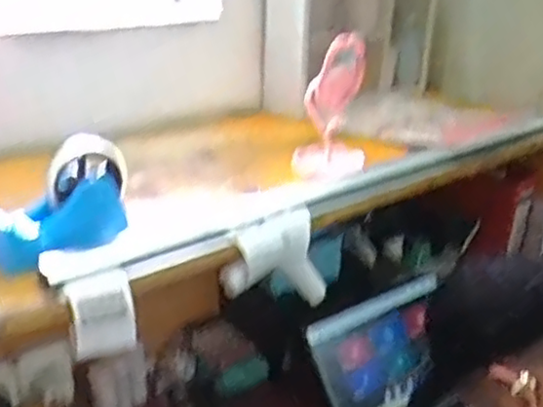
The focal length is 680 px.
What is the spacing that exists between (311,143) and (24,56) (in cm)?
54.5

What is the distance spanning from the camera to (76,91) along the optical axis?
1237mm

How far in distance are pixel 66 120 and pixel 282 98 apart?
39.3 cm

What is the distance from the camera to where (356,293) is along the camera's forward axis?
1261 millimetres

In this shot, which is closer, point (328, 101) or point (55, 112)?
point (328, 101)

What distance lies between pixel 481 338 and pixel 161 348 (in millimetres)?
577

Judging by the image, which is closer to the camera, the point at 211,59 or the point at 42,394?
the point at 42,394

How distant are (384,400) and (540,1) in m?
0.74

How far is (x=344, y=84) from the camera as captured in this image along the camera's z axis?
3.204 ft

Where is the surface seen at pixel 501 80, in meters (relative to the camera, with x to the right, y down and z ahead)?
(0.480, -0.258, 1.405)

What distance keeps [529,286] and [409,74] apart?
712 mm

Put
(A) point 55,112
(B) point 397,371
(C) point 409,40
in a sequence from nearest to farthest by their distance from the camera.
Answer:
(B) point 397,371, (A) point 55,112, (C) point 409,40

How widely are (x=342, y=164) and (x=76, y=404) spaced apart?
1.785 ft

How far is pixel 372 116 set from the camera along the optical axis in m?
1.21

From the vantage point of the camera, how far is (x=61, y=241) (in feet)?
2.31

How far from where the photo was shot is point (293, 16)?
45.91 inches

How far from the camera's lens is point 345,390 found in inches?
42.03

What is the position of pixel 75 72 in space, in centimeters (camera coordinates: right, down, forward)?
(-35.0, -23.5, 122.9)

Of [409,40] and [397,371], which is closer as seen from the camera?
[397,371]

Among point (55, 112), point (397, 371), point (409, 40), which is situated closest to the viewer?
point (397, 371)

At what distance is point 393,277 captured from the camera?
128.2 cm

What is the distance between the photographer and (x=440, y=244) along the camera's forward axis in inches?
48.66

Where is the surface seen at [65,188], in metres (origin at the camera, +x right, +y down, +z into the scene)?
(-0.214, -0.016, 0.716)
